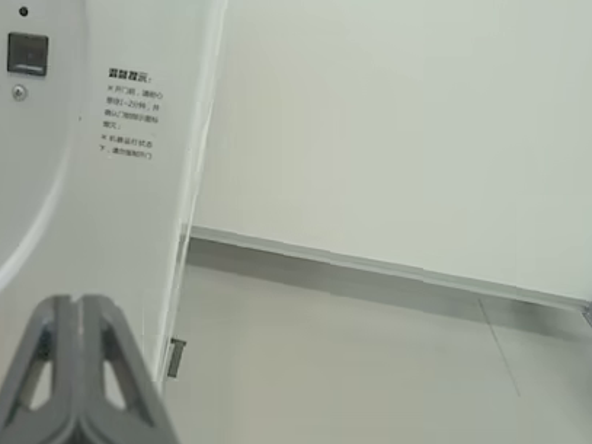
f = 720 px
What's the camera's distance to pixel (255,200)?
98.0 centimetres
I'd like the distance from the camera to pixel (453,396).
91.7 centimetres
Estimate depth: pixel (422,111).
92.6 centimetres
